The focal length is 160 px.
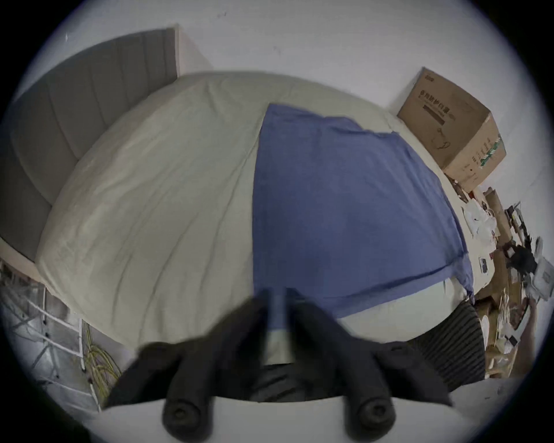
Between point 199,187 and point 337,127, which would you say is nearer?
point 199,187

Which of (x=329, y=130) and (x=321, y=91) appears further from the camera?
(x=321, y=91)

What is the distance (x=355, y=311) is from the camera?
174 mm

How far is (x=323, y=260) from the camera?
0.198 metres

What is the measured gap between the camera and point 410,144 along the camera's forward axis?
52.6 centimetres

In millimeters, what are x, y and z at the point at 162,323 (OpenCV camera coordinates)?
(-127, 112, 130)

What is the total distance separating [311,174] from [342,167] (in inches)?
3.21

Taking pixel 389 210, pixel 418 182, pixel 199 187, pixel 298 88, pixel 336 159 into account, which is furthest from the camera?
pixel 298 88

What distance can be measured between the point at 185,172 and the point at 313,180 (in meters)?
0.212

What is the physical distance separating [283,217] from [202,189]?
0.125 m

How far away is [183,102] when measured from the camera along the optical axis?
0.369 meters

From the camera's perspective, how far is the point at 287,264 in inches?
7.49

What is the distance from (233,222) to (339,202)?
0.165 meters

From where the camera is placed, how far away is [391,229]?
0.247 metres

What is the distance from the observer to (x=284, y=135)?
321 millimetres

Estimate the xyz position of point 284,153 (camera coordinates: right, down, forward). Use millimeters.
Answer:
(13, -127, 286)

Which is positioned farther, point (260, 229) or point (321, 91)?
point (321, 91)

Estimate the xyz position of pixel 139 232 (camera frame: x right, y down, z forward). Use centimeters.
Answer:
(-18.7, 1.4, 17.2)

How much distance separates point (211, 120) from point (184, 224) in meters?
0.279

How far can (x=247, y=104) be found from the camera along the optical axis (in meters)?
0.385

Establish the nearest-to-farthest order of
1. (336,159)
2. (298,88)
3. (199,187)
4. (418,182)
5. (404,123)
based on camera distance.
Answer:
(199,187) < (336,159) < (418,182) < (298,88) < (404,123)

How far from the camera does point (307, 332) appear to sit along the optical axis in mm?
64

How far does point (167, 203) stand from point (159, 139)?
0.632 ft
